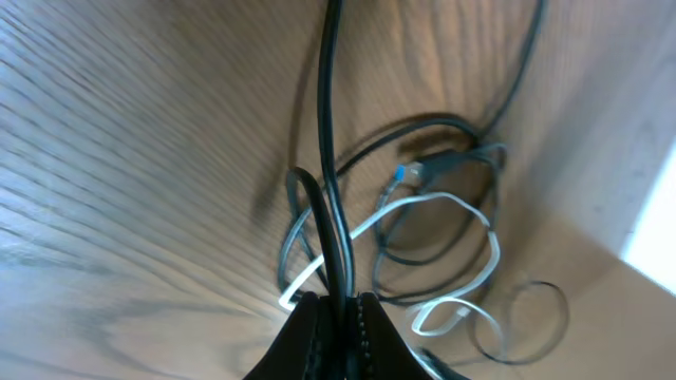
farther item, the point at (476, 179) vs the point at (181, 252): the point at (476, 179)
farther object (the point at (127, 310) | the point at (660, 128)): the point at (660, 128)
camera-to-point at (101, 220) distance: 6.0 in
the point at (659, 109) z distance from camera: 16.1 in
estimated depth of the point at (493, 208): 13.6 in
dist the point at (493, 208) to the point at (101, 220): 12.8 in
